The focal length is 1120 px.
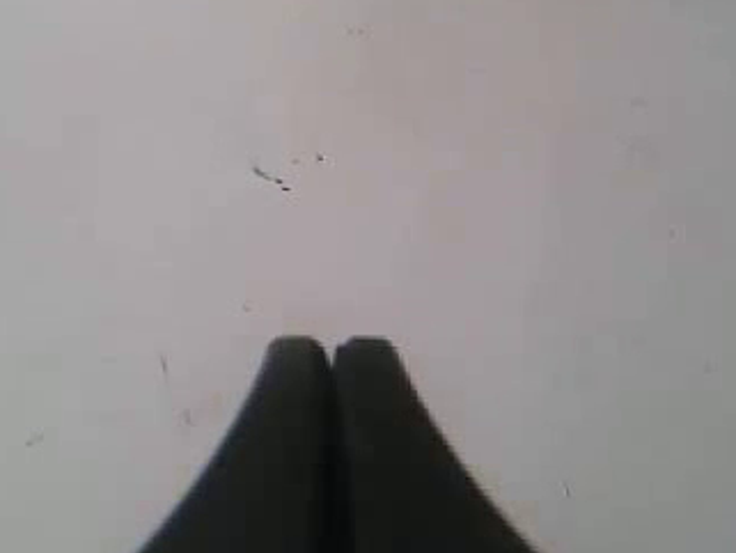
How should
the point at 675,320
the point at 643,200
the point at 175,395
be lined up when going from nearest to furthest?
1. the point at 175,395
2. the point at 675,320
3. the point at 643,200

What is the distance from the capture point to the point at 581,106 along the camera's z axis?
1.177ft

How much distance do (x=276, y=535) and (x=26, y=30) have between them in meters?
0.325

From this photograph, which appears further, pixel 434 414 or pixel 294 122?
pixel 294 122

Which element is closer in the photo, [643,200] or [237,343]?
[237,343]

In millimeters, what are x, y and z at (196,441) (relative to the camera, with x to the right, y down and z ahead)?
(-41, 38, 273)

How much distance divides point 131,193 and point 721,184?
17.3 cm

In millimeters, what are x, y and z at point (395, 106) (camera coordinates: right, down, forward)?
(9, -53, 354)

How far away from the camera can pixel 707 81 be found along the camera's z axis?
0.370 meters

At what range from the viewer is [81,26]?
0.375 meters

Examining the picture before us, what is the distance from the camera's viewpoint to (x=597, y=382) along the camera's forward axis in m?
0.290

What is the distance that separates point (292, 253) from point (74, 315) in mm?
60

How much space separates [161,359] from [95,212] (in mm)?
56

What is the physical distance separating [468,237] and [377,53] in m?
0.086

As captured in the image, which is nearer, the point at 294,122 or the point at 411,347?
the point at 411,347

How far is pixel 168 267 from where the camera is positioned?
12.06 inches

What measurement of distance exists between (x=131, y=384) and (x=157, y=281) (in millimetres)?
33

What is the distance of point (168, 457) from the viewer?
0.269 metres

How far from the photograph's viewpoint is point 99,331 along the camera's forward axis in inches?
11.49

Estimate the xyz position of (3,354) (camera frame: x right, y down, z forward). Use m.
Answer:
(-0.091, 0.019, 0.285)

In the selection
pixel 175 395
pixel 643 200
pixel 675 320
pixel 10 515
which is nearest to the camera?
pixel 10 515

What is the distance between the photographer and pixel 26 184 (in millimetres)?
325

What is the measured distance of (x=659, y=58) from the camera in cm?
37.7
